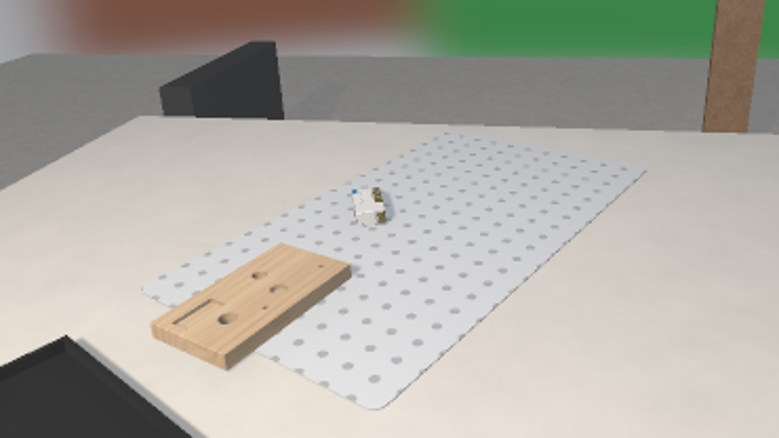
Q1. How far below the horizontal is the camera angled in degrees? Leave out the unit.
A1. 26

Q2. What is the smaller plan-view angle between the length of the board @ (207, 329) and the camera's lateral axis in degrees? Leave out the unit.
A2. 55

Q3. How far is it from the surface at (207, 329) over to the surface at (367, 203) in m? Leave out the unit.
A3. 0.288

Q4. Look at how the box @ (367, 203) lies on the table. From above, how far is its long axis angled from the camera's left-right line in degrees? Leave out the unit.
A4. 83

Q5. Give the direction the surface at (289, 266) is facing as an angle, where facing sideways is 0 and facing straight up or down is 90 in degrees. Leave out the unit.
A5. 90

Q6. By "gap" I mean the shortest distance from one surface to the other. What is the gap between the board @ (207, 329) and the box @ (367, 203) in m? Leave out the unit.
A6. 0.098

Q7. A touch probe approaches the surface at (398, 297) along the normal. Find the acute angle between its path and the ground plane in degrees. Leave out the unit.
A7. 90

